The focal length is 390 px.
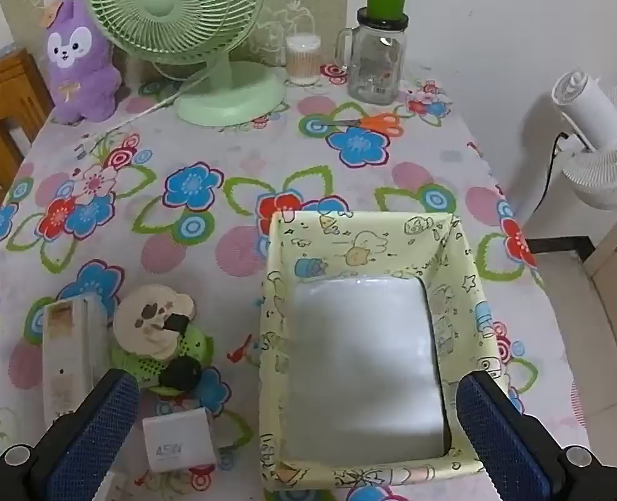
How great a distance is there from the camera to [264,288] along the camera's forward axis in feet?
0.870

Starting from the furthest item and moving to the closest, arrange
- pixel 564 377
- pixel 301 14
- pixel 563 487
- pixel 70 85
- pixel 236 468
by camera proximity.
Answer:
pixel 301 14 → pixel 70 85 → pixel 564 377 → pixel 236 468 → pixel 563 487

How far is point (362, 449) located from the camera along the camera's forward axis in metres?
0.281

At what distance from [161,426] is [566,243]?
150.9 cm

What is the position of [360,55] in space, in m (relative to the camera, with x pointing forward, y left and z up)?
(0.503, -0.077, 0.283)

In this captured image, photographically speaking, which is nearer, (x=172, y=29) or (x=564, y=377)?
(x=564, y=377)

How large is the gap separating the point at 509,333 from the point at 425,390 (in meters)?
0.117

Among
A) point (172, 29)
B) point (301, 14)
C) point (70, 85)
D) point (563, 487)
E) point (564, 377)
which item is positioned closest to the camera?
point (563, 487)

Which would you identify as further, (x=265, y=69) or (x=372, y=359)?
(x=265, y=69)

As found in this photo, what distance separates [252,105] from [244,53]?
15.9 cm

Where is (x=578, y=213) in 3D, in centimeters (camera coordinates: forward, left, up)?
(110.3, -94.8, 13.9)

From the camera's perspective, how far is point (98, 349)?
1.043ft

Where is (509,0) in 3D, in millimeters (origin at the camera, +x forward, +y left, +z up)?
(533, -376, 467)

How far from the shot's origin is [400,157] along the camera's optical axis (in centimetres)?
49.0

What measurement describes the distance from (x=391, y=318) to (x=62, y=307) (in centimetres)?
31.0

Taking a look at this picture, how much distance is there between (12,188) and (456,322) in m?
0.633

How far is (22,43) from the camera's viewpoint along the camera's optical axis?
0.483 meters

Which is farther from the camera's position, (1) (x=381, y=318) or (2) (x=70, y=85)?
(2) (x=70, y=85)

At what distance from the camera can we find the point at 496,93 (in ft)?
2.346

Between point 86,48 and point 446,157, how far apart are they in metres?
0.564

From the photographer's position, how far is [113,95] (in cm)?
54.5

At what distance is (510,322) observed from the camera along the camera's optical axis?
35.5cm

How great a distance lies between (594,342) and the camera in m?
1.085
